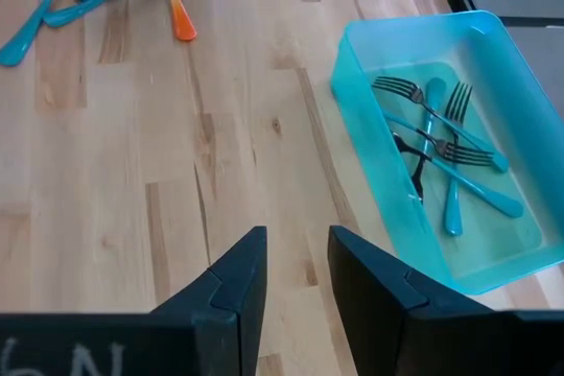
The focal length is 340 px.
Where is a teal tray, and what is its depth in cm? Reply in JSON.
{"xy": [456, 46], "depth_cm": 39.3}
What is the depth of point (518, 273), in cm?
27.1
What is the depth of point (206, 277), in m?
0.071
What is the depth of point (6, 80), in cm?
30.1
